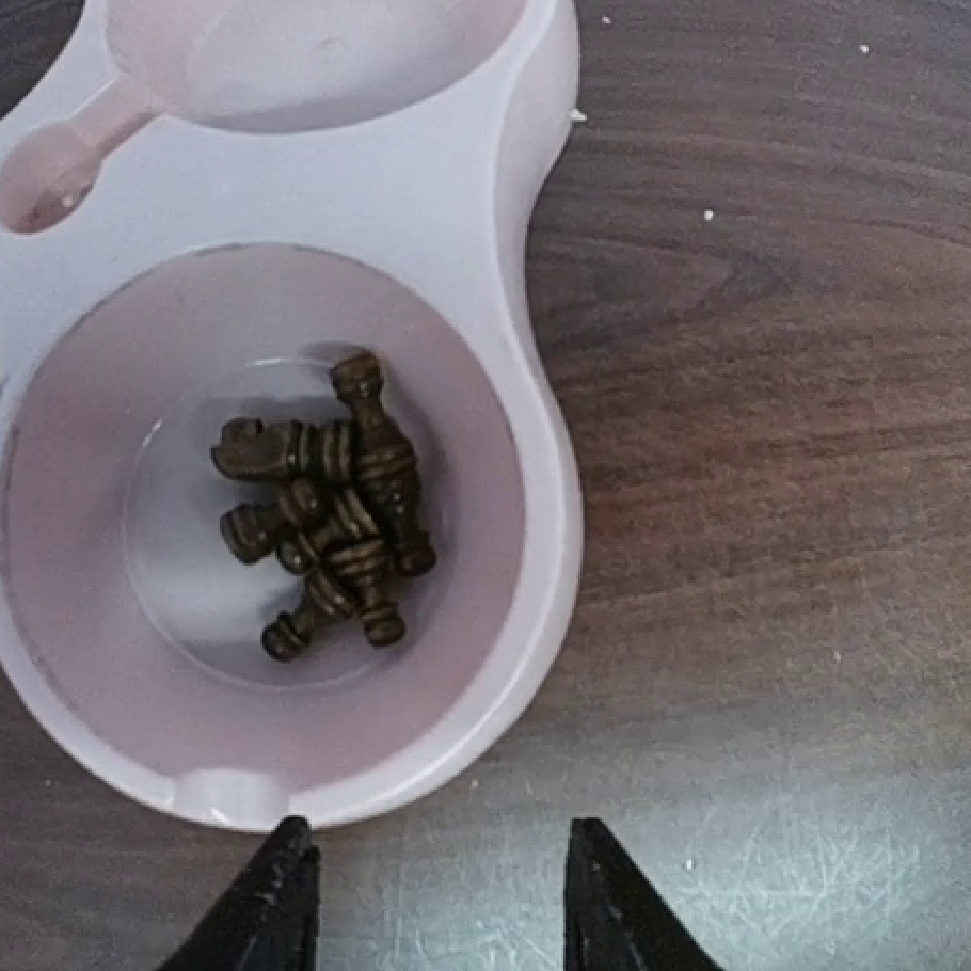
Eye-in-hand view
Where is the pink double bowl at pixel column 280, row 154 relative to my fingertips, in my own frame? Answer in a sentence.
Go 39 millimeters to the left, 93 millimeters up and 110 millimeters forward.
